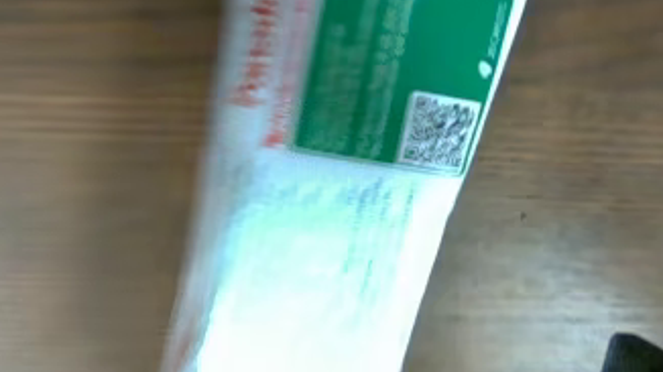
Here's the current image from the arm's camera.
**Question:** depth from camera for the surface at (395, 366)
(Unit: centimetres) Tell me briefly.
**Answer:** About 13.8 cm.

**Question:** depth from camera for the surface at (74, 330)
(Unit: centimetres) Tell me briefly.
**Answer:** About 16.3 cm.

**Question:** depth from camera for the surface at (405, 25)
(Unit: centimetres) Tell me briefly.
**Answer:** About 11.4 cm.

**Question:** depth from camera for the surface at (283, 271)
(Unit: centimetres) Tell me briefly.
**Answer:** About 12.6 cm.

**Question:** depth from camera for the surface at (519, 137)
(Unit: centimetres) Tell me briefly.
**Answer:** About 15.7 cm.

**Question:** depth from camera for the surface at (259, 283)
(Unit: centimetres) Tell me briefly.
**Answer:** About 12.7 cm.

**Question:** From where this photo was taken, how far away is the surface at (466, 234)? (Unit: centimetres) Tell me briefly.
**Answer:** Approximately 16.6 cm.

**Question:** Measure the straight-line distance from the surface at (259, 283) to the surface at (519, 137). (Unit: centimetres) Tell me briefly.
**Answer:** Around 7.2 cm, point to point.

